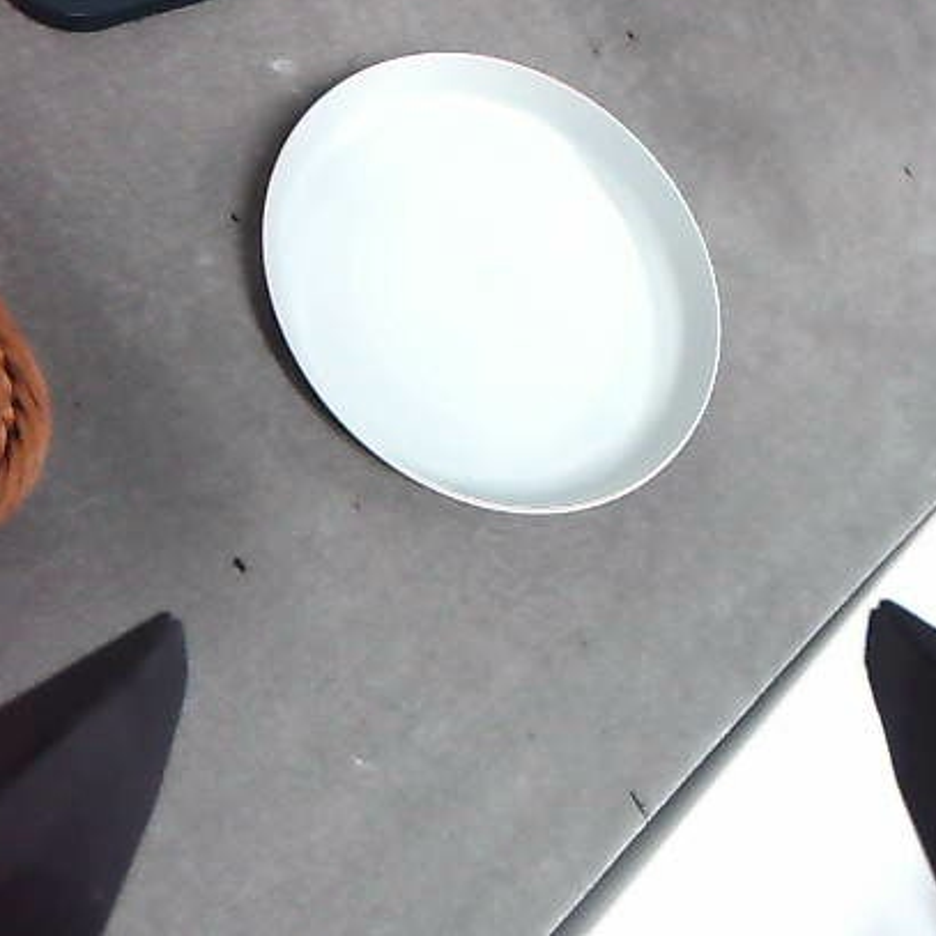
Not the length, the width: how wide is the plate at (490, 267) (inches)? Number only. 7.4
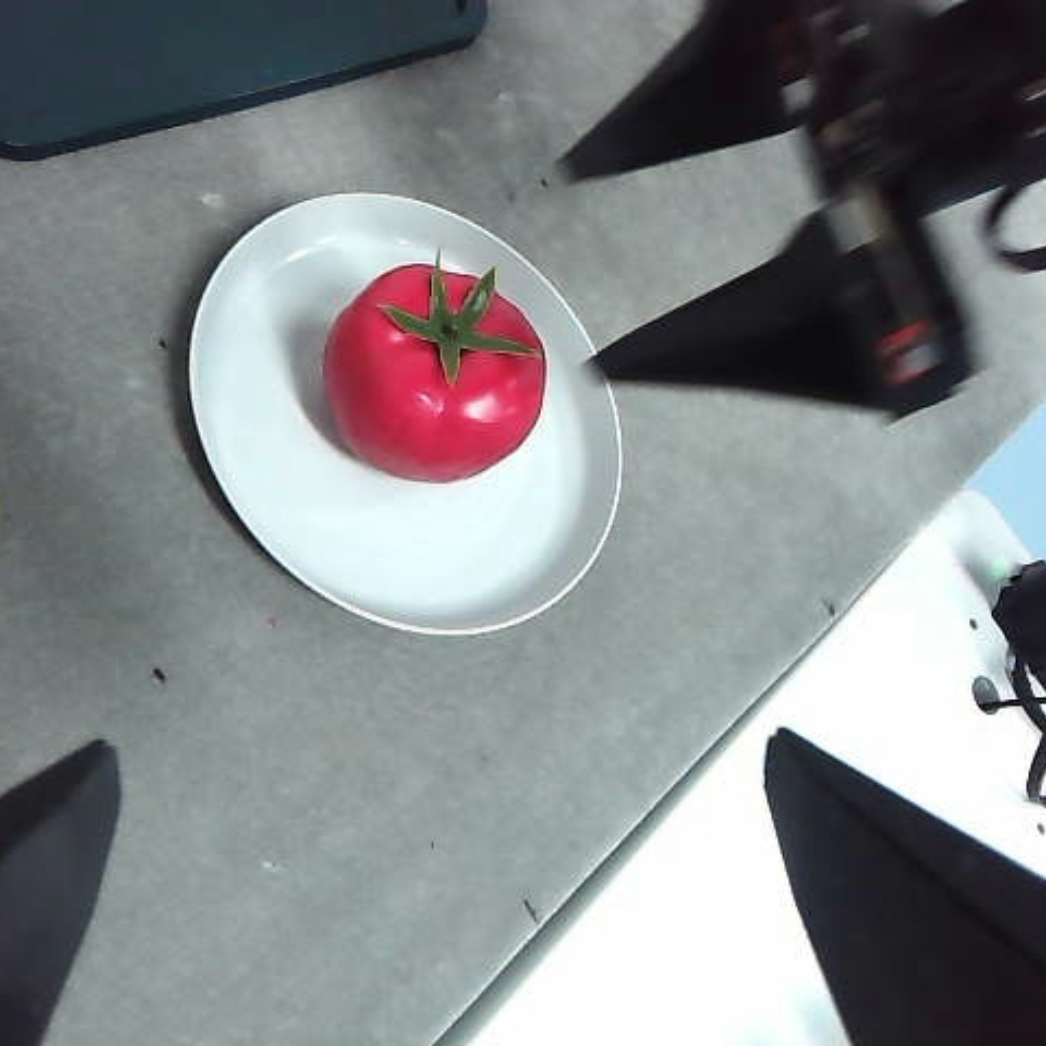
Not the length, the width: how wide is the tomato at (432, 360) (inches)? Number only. 3.2
